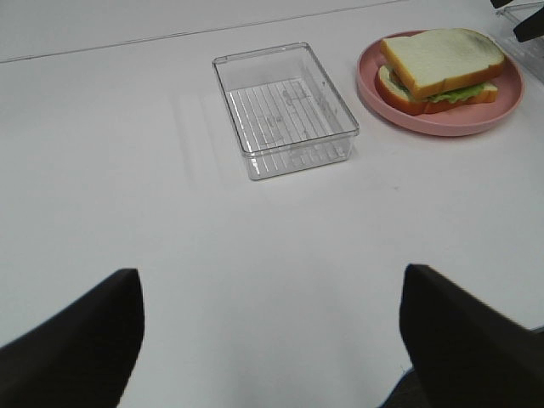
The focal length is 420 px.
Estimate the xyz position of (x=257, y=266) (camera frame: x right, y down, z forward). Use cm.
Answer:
(-1.2, 7.8, 40.3)

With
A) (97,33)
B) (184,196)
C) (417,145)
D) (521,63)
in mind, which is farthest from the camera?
(97,33)

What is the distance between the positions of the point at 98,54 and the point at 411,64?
1.510 feet

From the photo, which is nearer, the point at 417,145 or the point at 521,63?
the point at 417,145

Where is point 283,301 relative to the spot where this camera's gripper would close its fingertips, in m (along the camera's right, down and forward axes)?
(0.012, 0.073, 0.259)

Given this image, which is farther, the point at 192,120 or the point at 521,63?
the point at 521,63

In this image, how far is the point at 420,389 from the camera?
1.090 feet

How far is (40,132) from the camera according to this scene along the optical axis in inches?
21.11

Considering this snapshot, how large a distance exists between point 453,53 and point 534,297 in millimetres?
307

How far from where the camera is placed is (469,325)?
0.282 feet

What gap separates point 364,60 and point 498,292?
0.350 metres

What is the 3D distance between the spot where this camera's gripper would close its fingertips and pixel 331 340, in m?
0.260

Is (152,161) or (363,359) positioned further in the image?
(152,161)

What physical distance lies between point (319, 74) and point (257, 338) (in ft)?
1.089

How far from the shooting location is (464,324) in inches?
3.44

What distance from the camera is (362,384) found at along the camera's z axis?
33.2 centimetres

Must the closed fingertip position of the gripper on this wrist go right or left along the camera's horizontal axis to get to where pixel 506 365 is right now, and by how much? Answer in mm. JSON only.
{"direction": "right", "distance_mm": 41}

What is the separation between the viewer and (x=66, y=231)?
43.5cm

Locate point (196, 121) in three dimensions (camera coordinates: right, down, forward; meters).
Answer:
(-0.096, -0.083, 0.545)

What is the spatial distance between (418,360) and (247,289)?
0.947 feet

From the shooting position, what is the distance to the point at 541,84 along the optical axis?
1.897 feet

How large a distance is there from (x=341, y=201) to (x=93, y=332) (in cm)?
38.1

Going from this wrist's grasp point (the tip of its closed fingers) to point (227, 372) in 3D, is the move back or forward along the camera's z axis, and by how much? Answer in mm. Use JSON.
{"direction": "forward", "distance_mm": 220}

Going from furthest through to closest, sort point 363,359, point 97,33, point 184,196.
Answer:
point 97,33, point 184,196, point 363,359

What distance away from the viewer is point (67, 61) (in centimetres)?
63.8

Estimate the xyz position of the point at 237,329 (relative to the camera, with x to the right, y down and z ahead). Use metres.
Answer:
(-0.028, 0.124, 0.363)

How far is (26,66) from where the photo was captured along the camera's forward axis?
632 mm
